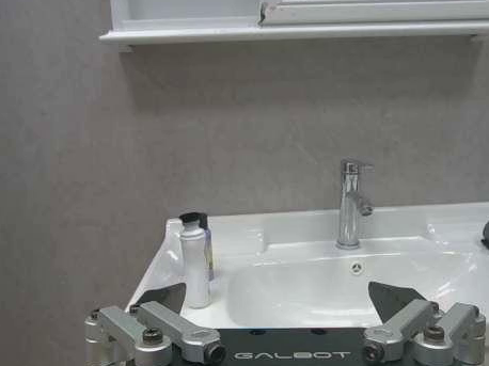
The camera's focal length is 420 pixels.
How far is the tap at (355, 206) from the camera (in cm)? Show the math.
Actual span ≈ 19.0 cm
Endpoints: (353, 248), (358, 160)
Span in pixels = √((358 − 353)² + (248 − 160)²) = 88 px
Distance = focal length × actual span ÷ span in pixels = 420 × 19.0 ÷ 88 = 90.7 cm
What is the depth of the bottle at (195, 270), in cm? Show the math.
Actual span ≈ 14.3 cm
Endpoints: (192, 213), (198, 307)
Span in pixels = √((198 − 192)² + (307 − 213)²) = 94 px
Distance = focal length × actual span ÷ span in pixels = 420 × 14.3 ÷ 94 = 63.9 cm
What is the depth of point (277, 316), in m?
0.807
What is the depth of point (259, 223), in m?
0.929
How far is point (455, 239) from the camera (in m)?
0.898
